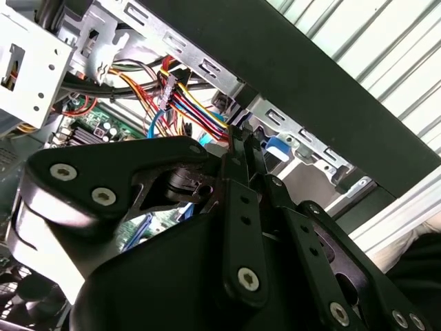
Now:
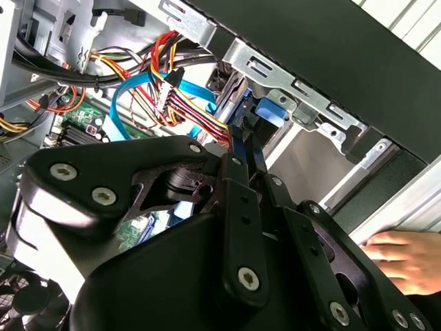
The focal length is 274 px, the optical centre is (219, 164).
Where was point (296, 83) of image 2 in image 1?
[302, 131]
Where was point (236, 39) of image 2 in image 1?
[258, 94]
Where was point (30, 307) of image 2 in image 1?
[33, 294]
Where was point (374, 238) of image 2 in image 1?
hidden
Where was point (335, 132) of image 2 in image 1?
[328, 167]
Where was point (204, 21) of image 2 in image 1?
[235, 80]
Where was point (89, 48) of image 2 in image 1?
[109, 64]
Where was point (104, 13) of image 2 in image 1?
[126, 34]
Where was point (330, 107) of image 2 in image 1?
[327, 150]
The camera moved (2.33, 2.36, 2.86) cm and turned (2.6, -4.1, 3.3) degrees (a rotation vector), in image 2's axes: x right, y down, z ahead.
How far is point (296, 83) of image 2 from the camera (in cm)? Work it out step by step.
Same point in image 1: (302, 131)
Lens distortion: small
Without the rotation = (302, 131) rotated by (-2.6, 4.1, -3.3) degrees = (322, 138)
Parallax in y = 138 − 83 = 55 px
Pixels from centre = 138 − 164 = -26 px
Depth = (focal length × move down − pixels from centre × move ahead) ÷ parallax = (274 × 2.36 − (-26) × 2.86) ÷ 55 = (646.64 − (-74.36)) ÷ 55 = 721 ÷ 55 = 13.1 cm
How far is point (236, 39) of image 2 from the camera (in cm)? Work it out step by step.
Same point in image 1: (258, 94)
Lens distortion: small
Without the rotation = (258, 94) rotated by (-2.6, 4.1, -3.3) degrees = (274, 104)
Parallax in y = 104 − 39 = 65 px
Pixels from centre = 104 − 164 = -60 px
Depth = (focal length × move down − pixels from centre × move ahead) ÷ parallax = (274 × 2.36 − (-60) × 2.86) ÷ 65 = (646.64 − (-171.6)) ÷ 65 = 818.24 ÷ 65 = 12.6 cm
